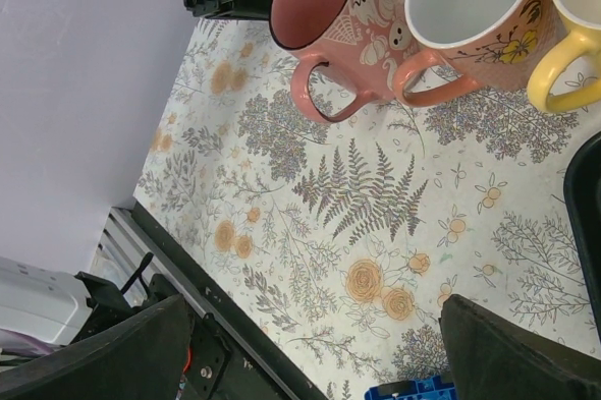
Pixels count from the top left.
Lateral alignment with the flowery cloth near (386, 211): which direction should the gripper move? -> right
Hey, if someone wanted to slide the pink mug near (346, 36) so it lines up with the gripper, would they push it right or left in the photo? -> left
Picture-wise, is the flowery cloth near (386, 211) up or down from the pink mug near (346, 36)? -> down
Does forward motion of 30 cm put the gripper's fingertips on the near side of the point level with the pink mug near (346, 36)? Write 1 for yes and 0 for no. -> 0
